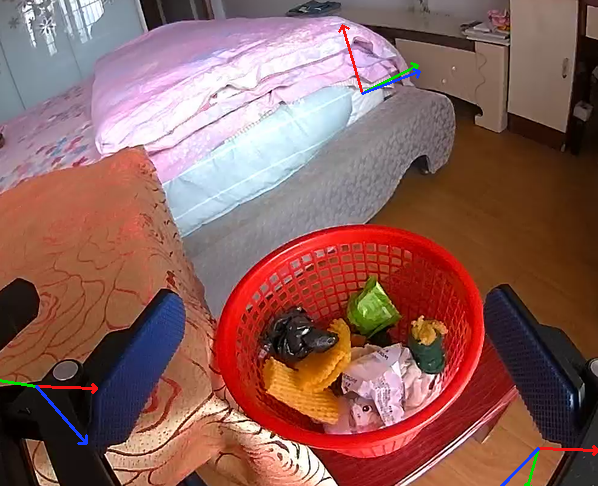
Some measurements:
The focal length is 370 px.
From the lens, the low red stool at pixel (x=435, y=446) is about three hundred thirty-six millimetres away.
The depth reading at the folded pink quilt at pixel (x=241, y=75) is eight hundred twenty-eight millimetres.
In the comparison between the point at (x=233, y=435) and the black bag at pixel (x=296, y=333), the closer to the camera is the point at (x=233, y=435).
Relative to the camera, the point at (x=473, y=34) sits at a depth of one thousand one hundred eighty-six millimetres.
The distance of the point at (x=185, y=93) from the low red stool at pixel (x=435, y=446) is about eight hundred twenty-three millimetres.
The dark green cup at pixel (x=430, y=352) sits two hundred ninety-one millimetres from the camera.
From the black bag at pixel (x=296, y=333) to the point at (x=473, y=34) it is one thousand four hundred eleven millimetres.
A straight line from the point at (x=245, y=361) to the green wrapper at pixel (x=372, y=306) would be one hundred thirty-eight millimetres long.
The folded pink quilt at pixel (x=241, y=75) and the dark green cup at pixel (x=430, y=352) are seven hundred seventy millimetres apart.
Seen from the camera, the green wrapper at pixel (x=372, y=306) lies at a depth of three hundred sixty-five millimetres.
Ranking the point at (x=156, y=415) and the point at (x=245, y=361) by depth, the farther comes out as the point at (x=245, y=361).
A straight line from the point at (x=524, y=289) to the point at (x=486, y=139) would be seven hundred seventy-two millimetres long.
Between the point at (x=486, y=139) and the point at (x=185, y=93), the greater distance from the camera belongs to the point at (x=486, y=139).
